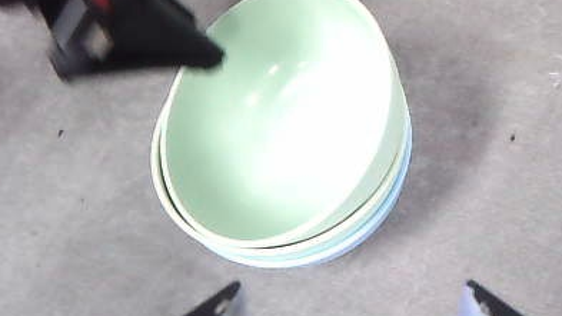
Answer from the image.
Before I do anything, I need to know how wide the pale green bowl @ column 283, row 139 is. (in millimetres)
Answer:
Something like 131 millimeters.
